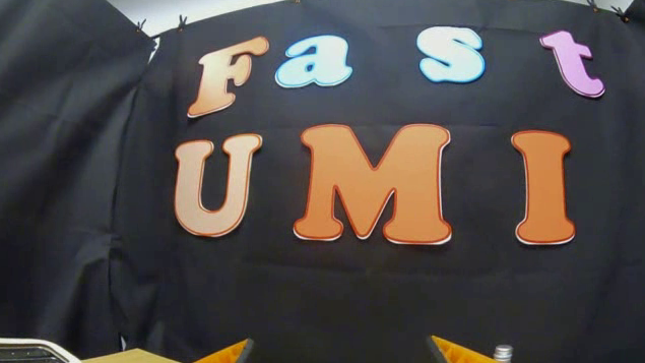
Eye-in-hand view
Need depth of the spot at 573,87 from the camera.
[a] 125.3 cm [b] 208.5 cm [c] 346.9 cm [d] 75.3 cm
d
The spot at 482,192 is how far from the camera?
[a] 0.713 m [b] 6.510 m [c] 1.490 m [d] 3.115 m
a
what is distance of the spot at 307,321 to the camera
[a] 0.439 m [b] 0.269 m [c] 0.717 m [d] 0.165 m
c
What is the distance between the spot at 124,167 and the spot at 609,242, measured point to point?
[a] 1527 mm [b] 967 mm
a
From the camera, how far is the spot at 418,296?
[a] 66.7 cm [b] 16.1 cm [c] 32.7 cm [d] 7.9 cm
a
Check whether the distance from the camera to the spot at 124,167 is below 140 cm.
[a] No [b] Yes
b
